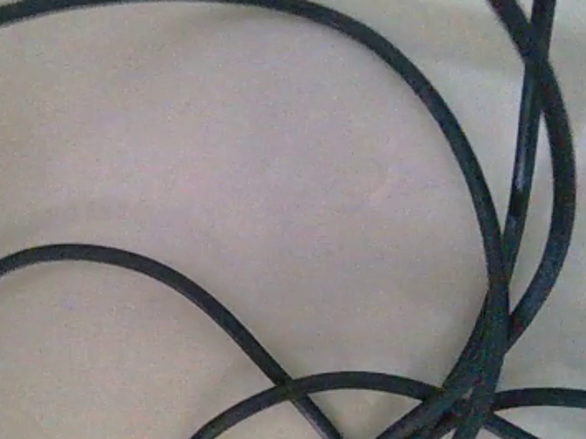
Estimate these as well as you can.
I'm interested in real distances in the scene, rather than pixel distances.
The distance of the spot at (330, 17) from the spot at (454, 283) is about 5.5 cm.
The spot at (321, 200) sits 12.6 cm from the camera.
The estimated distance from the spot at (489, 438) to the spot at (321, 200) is 5.4 cm.
